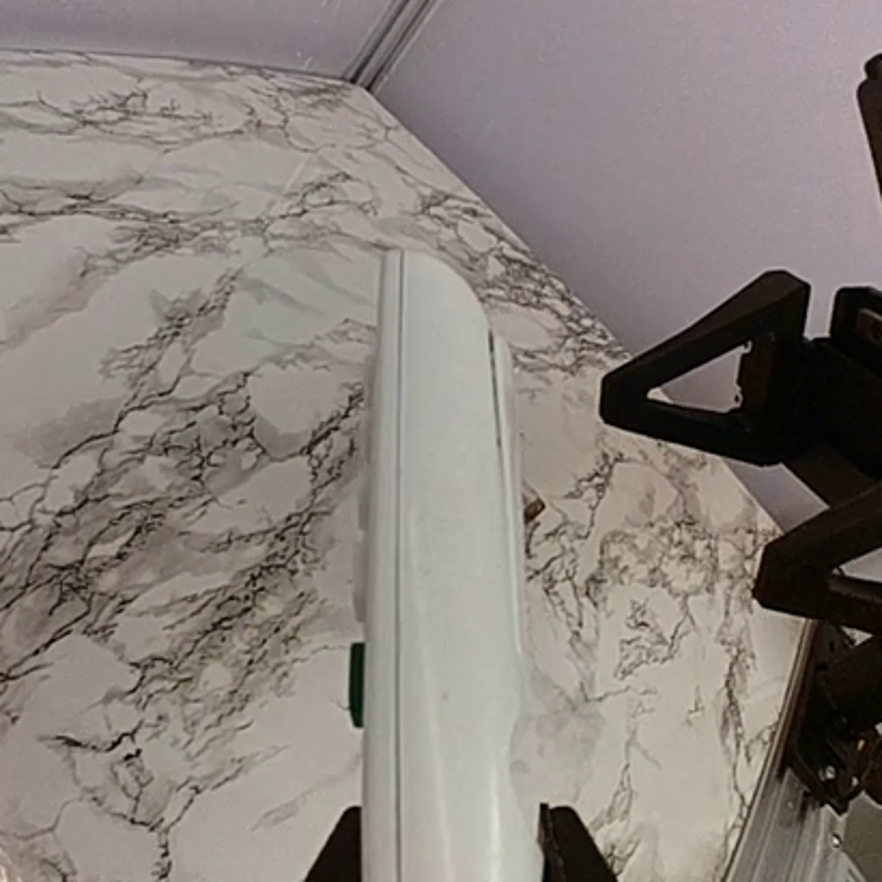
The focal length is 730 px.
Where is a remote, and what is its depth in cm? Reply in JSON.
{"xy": [442, 622], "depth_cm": 7.9}
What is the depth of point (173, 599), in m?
0.255
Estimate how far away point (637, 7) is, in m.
0.597
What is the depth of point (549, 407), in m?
0.507
